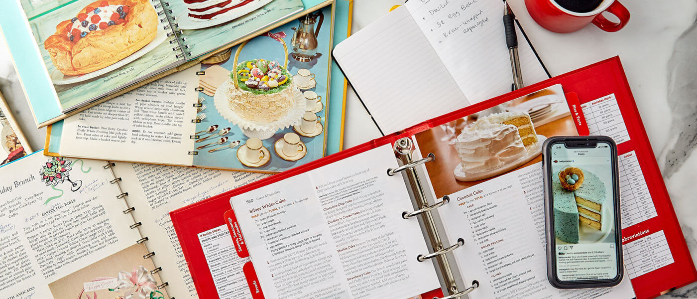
The z-distance from the camera to the cookbook page at (285, 81) is 0.57 m.
From the lens, the surface at (588, 246) is about 0.49 m away.
The depth of the notebook page at (397, 73) is 0.56 m.
In camera coordinates, the spiral-bound cookbook at (221, 108) has a depth of 0.57 m.
